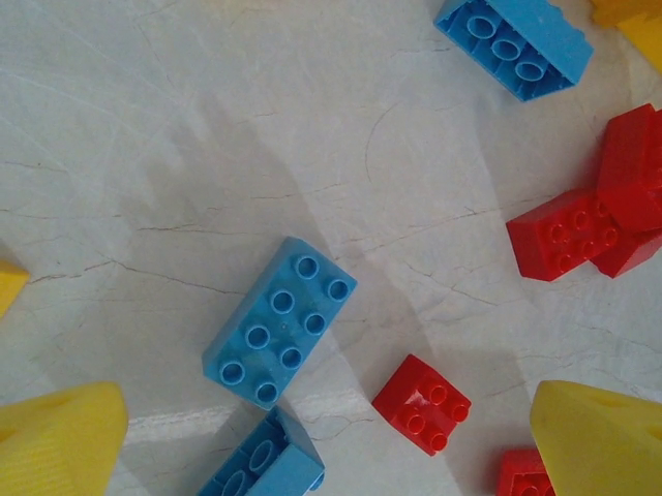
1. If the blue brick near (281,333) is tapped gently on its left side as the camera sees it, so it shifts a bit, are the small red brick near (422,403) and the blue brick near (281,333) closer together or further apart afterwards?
closer together
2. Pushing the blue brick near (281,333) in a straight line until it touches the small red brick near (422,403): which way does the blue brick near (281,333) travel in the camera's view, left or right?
right
